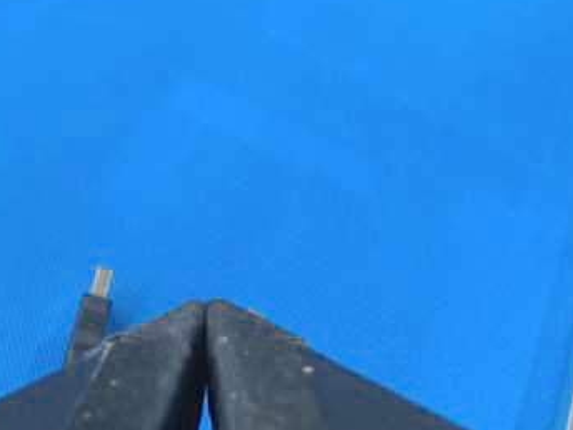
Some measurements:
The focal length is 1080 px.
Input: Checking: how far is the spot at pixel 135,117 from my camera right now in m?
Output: 0.315
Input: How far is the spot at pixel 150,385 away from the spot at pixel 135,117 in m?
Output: 0.217
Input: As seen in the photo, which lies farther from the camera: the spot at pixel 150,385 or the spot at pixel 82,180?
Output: spot at pixel 82,180
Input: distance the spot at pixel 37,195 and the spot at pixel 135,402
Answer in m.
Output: 0.200
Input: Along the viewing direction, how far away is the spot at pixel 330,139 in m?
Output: 0.330
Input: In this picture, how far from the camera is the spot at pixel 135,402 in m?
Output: 0.099
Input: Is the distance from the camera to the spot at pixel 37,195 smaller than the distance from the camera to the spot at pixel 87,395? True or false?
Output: False.
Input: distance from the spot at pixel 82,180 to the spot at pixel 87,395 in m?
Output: 0.202
